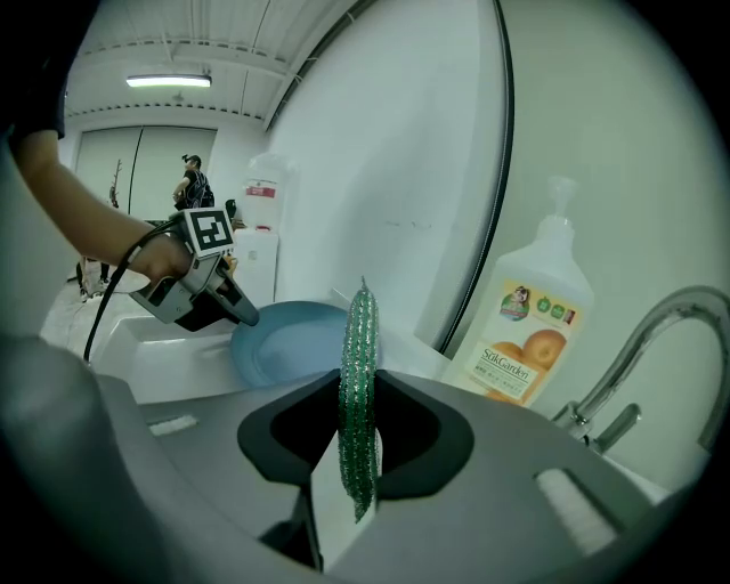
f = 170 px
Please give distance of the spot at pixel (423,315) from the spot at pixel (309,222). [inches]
22.9 inches.
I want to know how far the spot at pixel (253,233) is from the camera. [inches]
37.1 inches.
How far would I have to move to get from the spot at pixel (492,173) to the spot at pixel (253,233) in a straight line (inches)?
46.2 inches.
